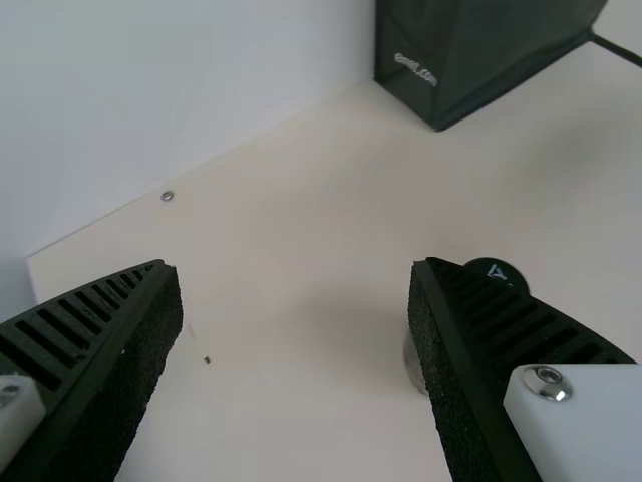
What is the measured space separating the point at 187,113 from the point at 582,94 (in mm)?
483

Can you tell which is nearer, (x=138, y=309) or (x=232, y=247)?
(x=138, y=309)

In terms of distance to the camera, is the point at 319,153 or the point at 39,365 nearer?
the point at 39,365

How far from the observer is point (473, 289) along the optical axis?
4.04 inches

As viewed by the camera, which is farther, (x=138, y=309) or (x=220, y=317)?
(x=220, y=317)

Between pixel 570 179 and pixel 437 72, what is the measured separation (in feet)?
0.617

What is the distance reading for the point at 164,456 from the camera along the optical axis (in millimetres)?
328

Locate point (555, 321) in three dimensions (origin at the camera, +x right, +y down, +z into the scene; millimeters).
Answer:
(52, 19, 87)

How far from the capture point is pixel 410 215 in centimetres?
42.4

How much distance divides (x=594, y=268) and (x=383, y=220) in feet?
0.685

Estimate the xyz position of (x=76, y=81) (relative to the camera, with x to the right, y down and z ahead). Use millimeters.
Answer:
(-215, -135, 341)

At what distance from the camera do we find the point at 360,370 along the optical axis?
1.145 ft

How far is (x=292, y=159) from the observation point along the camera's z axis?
0.478m

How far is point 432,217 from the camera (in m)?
0.421

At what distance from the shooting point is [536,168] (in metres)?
0.441

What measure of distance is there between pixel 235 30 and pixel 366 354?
33.9 centimetres

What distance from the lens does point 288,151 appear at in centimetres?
48.5
